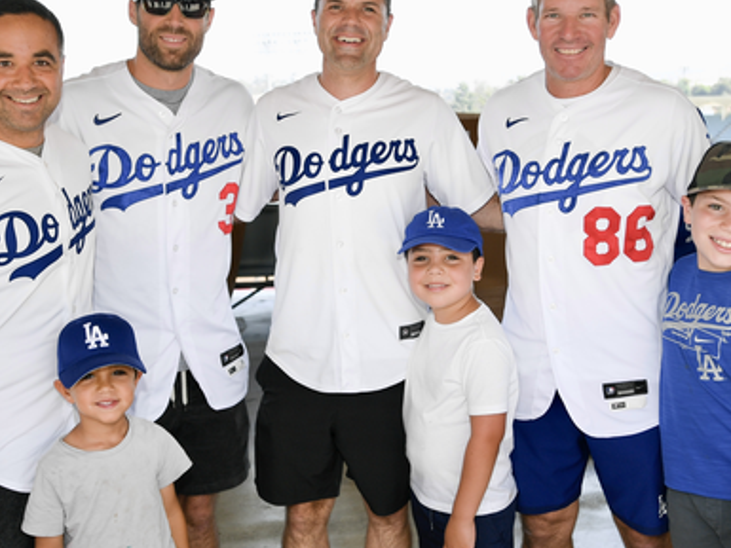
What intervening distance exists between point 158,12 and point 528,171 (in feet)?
3.64

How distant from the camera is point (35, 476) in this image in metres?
2.04

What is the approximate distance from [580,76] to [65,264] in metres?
1.41

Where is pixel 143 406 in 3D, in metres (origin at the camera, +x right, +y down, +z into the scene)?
(-0.60, 0.36, 2.41)

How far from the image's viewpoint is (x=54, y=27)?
2085mm

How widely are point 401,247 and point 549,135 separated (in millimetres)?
498

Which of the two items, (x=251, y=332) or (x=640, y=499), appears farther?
(x=251, y=332)

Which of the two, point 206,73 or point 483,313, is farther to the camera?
point 206,73

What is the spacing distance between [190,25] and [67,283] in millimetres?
840

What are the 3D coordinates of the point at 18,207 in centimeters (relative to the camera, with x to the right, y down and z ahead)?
(-79, -15, 201)

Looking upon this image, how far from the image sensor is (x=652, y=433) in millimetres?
2312

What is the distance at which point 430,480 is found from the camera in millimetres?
2308

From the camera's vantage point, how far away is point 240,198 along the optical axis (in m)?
2.62

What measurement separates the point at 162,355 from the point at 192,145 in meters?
0.59

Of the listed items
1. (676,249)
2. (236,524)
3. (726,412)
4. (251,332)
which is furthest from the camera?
(251,332)

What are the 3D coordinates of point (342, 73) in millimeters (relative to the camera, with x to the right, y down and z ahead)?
(-64, -568, 2488)

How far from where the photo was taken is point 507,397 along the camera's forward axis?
220cm

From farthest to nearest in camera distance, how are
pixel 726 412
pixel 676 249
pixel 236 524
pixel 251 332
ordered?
1. pixel 251 332
2. pixel 236 524
3. pixel 676 249
4. pixel 726 412

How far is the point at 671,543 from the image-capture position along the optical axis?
234cm

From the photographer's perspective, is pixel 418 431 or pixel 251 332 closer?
pixel 418 431

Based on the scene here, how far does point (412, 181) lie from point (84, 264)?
0.92m

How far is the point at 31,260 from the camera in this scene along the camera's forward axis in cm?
204

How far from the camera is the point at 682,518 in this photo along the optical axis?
211cm
